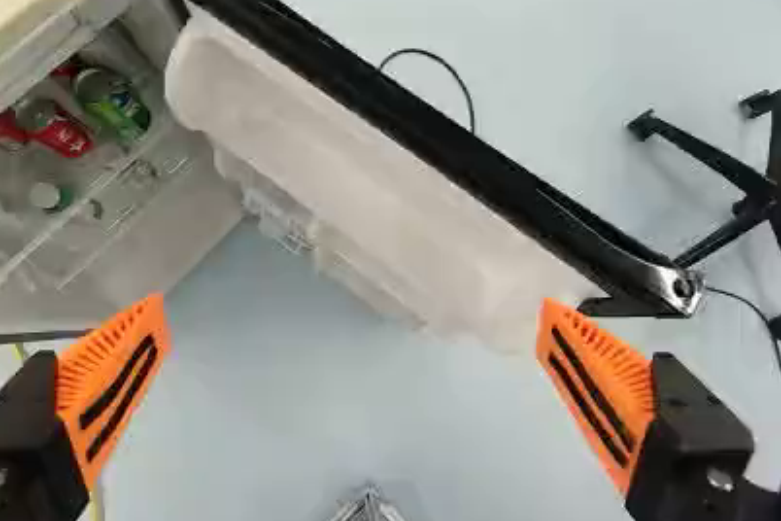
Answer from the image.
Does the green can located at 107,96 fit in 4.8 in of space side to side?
yes
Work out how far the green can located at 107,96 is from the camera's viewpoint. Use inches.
Along the camera's viewing axis, the green can located at 107,96 is 25.2 in out.
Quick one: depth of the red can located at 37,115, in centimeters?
In this image, the depth of the red can located at 37,115 is roughly 61.9 cm.
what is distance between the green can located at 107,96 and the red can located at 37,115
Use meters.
The estimated distance from the red can located at 37,115 to the green can located at 107,96 is 0.091 m.
